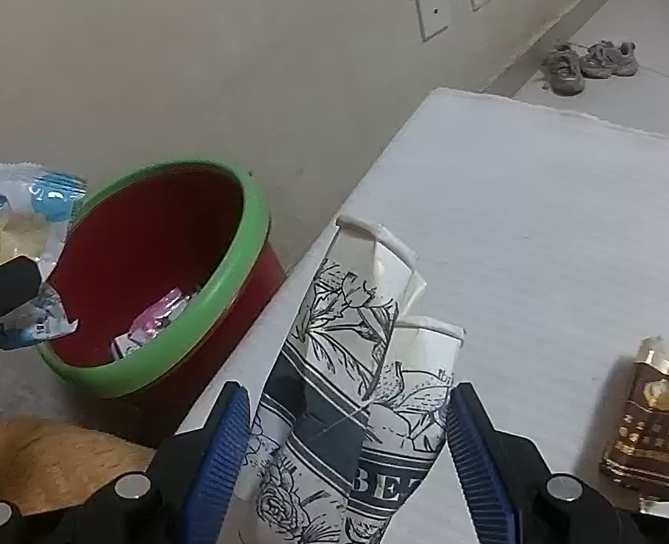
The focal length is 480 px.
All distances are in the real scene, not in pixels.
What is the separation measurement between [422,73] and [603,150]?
58.9 cm

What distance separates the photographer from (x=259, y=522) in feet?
0.334

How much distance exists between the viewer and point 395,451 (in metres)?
0.098

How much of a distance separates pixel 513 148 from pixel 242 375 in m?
0.280

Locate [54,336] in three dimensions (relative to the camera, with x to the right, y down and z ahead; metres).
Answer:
(-0.125, 0.028, 0.187)

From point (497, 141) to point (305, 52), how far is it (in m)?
0.390

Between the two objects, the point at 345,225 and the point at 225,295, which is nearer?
the point at 345,225

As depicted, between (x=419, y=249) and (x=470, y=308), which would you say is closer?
(x=470, y=308)

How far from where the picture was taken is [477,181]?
0.365m

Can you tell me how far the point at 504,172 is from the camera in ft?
1.191

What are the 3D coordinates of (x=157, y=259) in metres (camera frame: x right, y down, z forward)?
(-0.203, -0.015, 0.526)

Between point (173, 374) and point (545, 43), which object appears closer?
point (173, 374)

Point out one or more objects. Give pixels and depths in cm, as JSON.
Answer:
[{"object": "tan cushion", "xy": [33, 462], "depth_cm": 23.4}, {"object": "wrapper", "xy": [18, 212], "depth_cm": 17.9}, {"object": "bin", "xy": [237, 251], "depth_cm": 33.9}, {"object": "brown packet", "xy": [659, 423], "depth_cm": 20.1}, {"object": "white table", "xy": [620, 235], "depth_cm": 29.9}]

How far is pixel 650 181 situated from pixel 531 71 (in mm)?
985

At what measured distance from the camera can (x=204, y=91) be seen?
0.577 metres

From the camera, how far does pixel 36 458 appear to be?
9.36 inches

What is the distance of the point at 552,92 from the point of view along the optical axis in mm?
1089

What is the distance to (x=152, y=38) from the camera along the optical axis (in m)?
0.490
